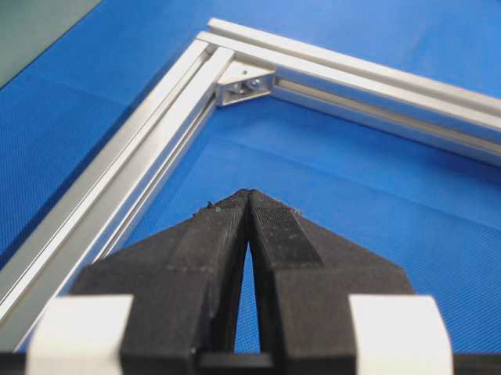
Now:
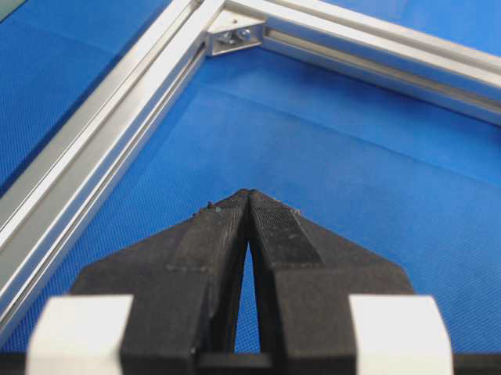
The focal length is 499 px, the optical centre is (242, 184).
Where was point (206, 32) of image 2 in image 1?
[216, 83]
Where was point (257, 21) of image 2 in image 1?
[267, 71]
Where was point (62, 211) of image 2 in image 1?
[72, 263]
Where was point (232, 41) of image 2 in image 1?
[242, 90]
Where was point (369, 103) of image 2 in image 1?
[383, 151]
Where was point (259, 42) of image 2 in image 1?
[269, 91]
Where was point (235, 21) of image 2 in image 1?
[245, 72]
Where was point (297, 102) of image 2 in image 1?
[310, 151]
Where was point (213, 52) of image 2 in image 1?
[223, 102]
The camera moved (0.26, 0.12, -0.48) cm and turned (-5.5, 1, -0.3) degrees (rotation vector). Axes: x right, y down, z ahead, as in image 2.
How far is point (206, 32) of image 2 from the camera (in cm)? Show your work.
Same point in image 1: (216, 83)
Lens distortion: small
With the camera's turn undone = (216, 83) rotated by (5.5, -1, 0.3) degrees = (207, 32)
Parallax in x = 207 - 206 = 1 px, too small to triangulate
Depth ≈ 30.5 cm
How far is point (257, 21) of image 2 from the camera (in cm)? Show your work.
Same point in image 1: (267, 71)
Lens distortion: small
With the camera's turn undone = (267, 71) rotated by (5.5, -1, 0.3) degrees = (260, 20)
Parallax in x = 260 - 257 = 3 px, too small to triangulate
Depth ≈ 30.9 cm
